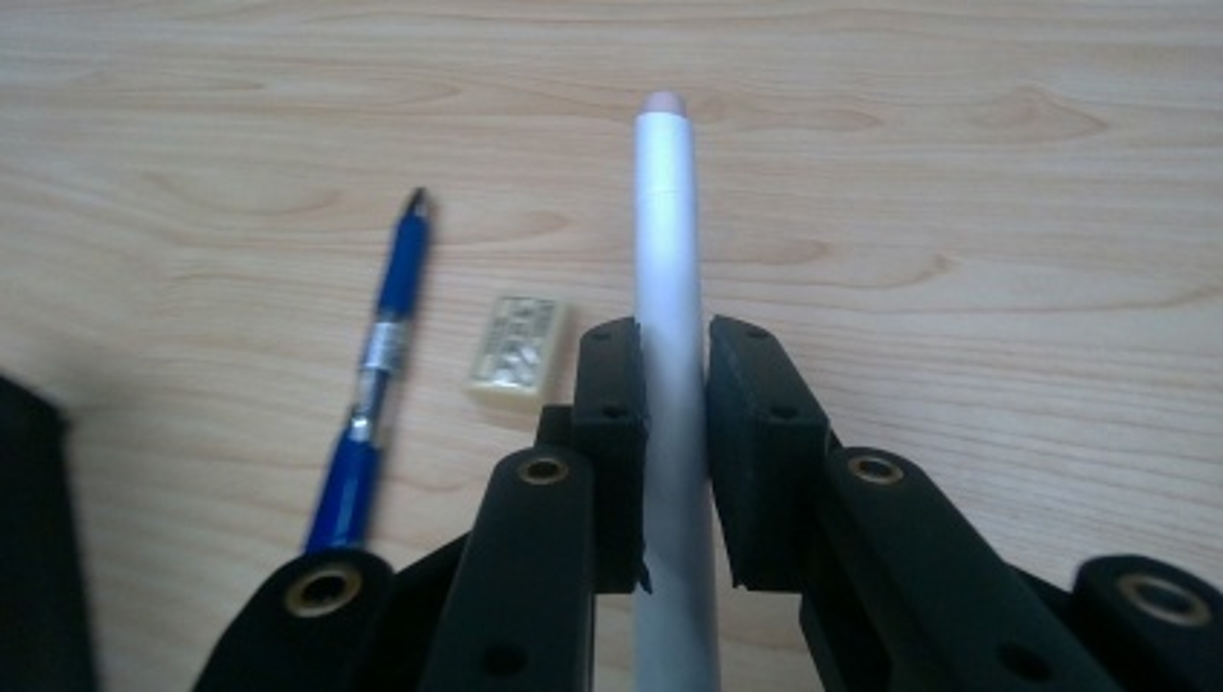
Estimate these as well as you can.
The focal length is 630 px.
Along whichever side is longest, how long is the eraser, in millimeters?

About 32 millimeters.

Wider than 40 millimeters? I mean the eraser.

No.

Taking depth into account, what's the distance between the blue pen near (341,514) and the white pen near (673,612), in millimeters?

About 105 millimeters.

